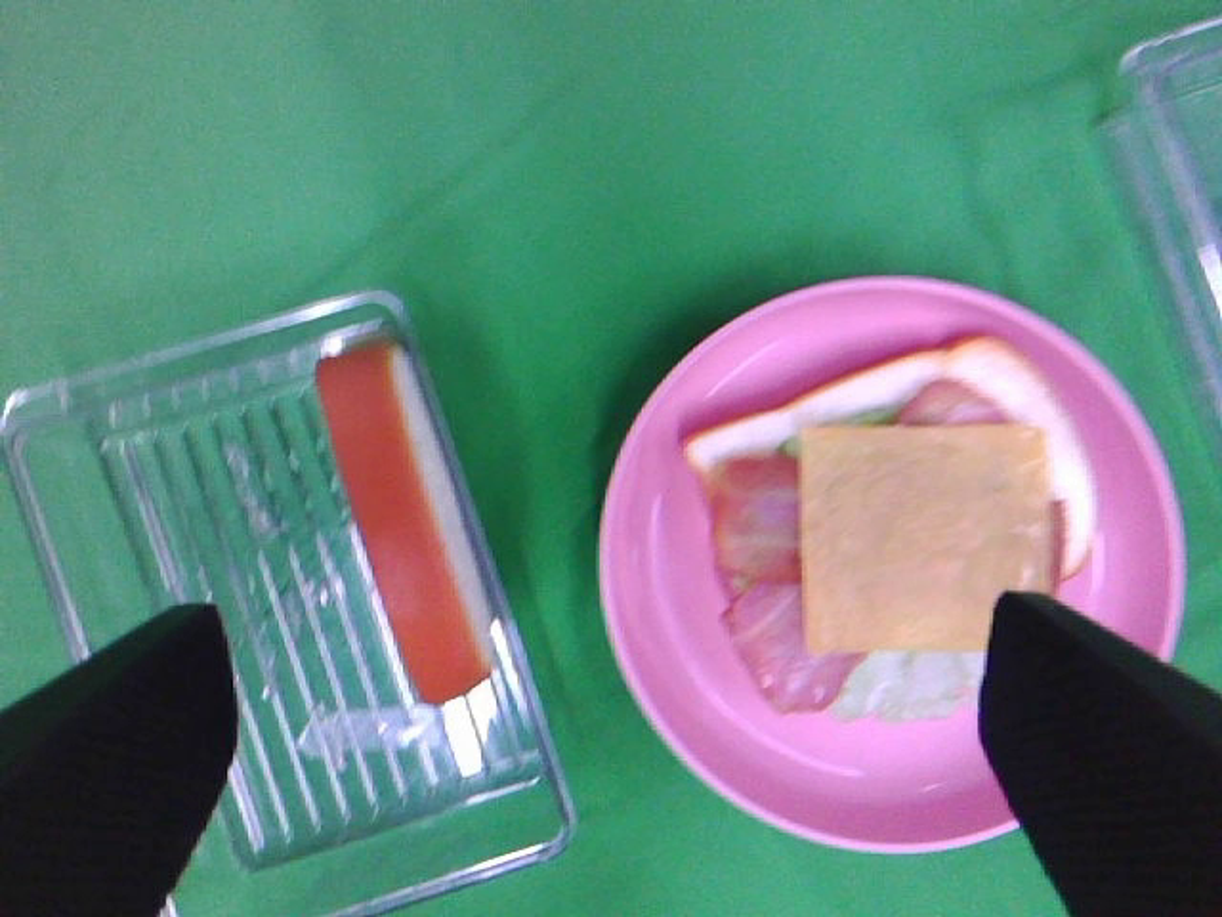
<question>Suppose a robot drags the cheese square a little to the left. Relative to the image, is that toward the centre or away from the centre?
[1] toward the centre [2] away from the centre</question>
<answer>[1] toward the centre</answer>
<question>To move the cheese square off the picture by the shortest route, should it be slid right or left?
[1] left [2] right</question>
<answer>[2] right</answer>
